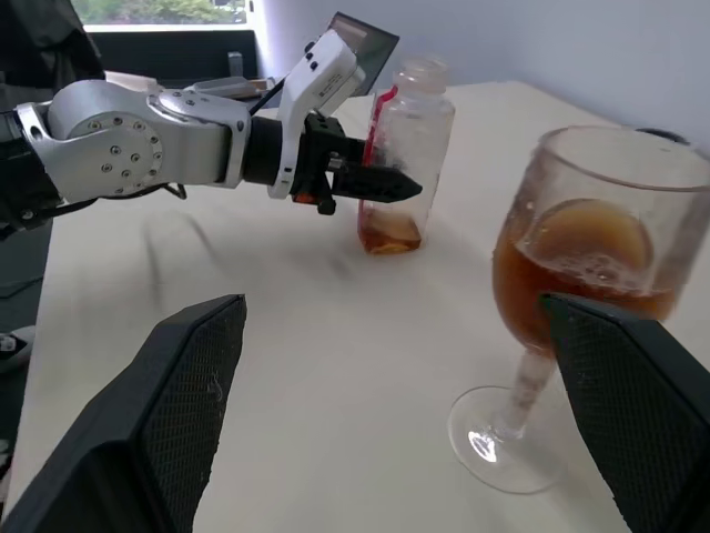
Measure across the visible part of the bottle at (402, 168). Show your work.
Actual size ≈ 15.8 cm
Edge pixels: (387, 253), (423, 62)
Size in the image = √((423 − 387)² + (253 − 62)²) = 194 px
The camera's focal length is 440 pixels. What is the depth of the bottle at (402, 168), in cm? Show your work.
Depth = focal length × actual size ÷ size in the image = 440 × 15.8 ÷ 194 = 35.8 cm
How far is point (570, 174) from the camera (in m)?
0.157
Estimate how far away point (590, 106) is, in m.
0.734
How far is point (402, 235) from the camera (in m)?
0.389
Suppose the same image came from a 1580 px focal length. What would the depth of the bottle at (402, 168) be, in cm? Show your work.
Depth = focal length × actual size ÷ size in the image = 1580 × 15.8 ÷ 194 = 128.7 cm
